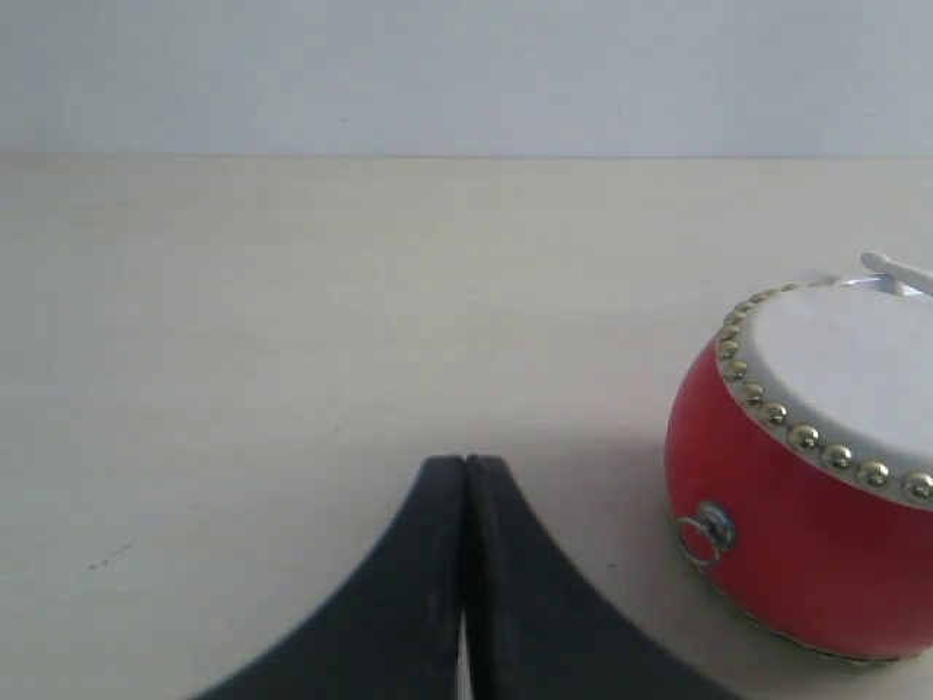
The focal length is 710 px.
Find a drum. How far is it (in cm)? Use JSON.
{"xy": [798, 451], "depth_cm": 23.9}
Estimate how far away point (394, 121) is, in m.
0.64
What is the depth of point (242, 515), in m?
0.33
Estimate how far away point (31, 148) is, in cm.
62.5
